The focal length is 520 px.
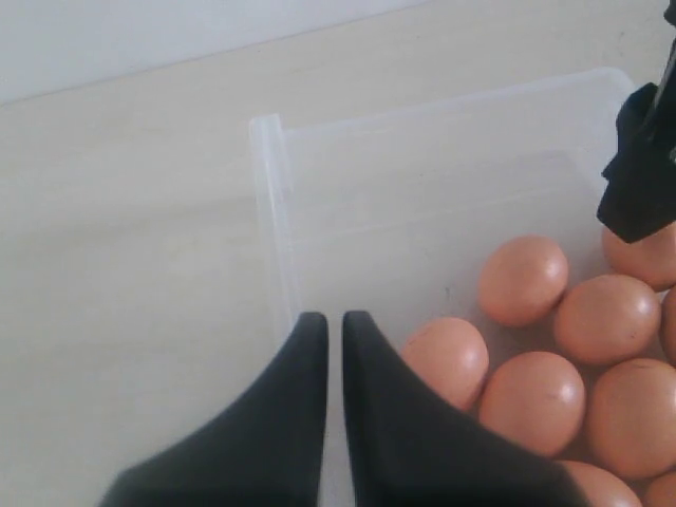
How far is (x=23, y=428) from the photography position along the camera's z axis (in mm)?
302

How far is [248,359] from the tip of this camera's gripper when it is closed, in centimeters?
20.2

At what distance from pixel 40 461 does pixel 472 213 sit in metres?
0.296

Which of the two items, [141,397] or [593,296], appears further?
[141,397]

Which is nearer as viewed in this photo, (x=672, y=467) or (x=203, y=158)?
(x=672, y=467)

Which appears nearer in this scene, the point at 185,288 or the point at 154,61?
the point at 185,288

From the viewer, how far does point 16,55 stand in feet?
1.513

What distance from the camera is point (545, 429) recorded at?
8.87 inches

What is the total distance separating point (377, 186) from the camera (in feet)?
1.236

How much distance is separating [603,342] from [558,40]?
305mm

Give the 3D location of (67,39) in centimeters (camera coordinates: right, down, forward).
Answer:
(-23.5, -16.7, 46.0)

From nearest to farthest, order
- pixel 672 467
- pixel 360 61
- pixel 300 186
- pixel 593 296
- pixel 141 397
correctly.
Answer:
pixel 672 467 < pixel 593 296 < pixel 141 397 < pixel 300 186 < pixel 360 61

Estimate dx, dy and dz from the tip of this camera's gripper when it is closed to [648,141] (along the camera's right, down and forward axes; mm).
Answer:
(115, -65, 78)

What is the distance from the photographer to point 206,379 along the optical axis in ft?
1.000

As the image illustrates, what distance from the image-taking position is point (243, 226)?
1.217 ft

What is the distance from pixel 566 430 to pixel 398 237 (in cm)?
15.7

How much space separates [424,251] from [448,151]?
9.3 centimetres

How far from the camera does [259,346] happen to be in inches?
12.31

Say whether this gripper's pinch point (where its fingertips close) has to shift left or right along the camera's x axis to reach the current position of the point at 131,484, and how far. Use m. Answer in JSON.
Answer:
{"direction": "left", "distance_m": 0.021}

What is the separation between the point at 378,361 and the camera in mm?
91

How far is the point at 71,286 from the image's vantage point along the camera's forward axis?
360 millimetres

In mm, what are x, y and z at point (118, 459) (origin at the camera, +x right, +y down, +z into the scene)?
(-117, 124, 284)

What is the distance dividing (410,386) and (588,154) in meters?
0.339

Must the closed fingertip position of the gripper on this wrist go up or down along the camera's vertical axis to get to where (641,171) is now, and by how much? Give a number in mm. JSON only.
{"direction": "up", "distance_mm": 54}

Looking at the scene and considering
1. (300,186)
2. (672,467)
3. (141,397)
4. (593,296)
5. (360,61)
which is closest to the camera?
(672,467)

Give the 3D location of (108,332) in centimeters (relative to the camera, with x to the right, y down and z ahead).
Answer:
(-14.5, 6.5, 33.4)

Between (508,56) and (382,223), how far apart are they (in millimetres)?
203
